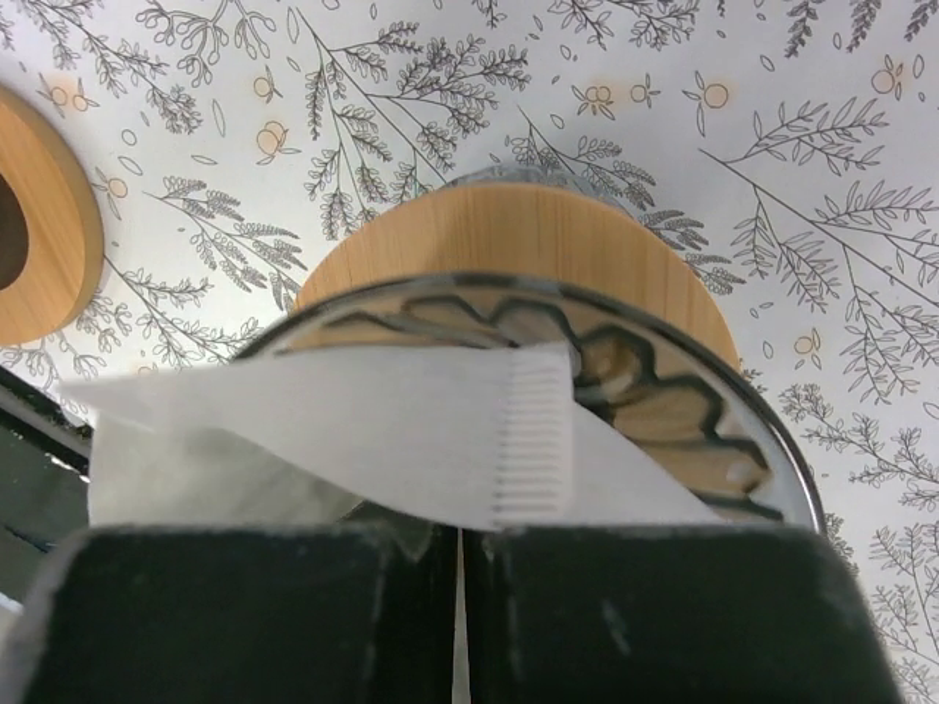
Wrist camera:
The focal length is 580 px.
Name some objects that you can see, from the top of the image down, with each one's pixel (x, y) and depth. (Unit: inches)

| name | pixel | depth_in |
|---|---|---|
| round wooden coaster | [52, 226] | 9.7 |
| round wooden coaster | [565, 236] | 5.0 |

